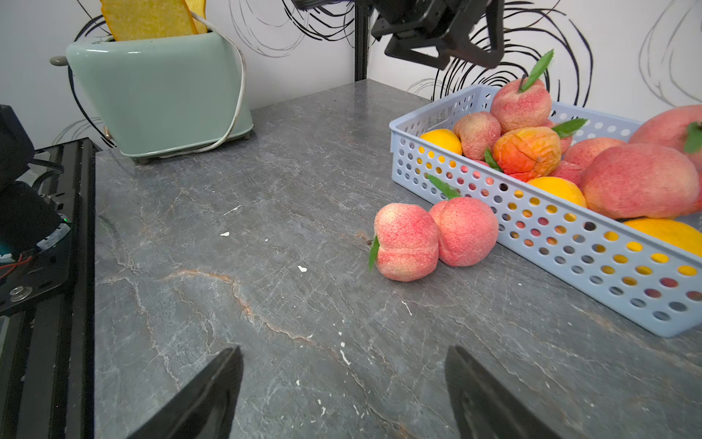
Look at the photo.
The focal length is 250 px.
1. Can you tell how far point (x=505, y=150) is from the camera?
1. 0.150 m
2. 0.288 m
2.
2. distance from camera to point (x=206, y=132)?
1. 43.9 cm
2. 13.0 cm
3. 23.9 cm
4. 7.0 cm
1.
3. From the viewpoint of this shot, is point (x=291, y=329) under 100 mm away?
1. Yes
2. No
2.
